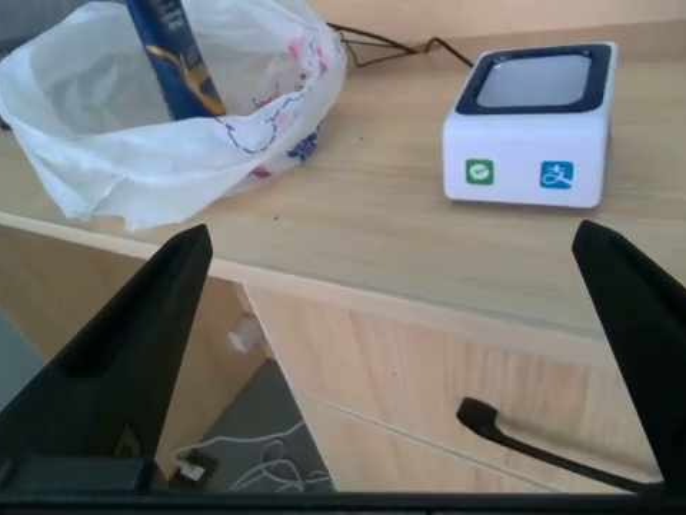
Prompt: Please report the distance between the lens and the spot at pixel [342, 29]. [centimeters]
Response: 68.5

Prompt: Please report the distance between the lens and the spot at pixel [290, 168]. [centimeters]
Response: 43.1

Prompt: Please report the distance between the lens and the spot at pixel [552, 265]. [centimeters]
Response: 25.6

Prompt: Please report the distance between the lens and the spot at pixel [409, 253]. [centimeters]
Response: 29.4

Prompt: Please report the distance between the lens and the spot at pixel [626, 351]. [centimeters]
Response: 9.8

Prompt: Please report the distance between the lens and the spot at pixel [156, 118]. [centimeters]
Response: 54.0

